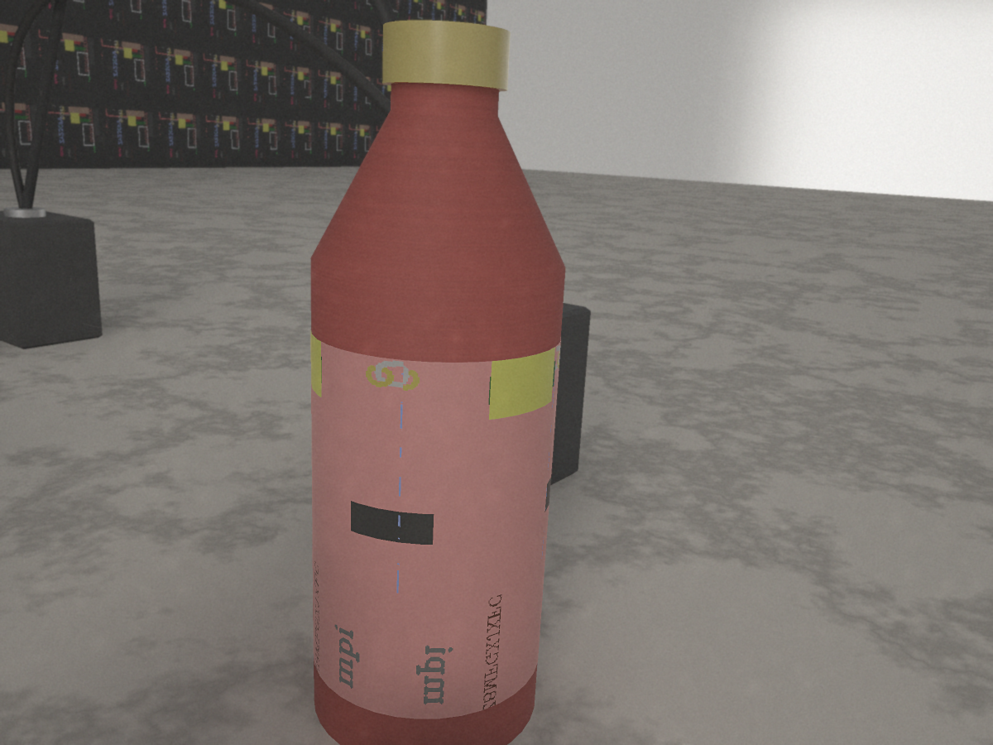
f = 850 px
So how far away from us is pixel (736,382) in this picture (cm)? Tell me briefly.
Depth: 60.0 centimeters.
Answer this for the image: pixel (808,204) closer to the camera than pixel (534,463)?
No.
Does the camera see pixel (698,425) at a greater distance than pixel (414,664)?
Yes.
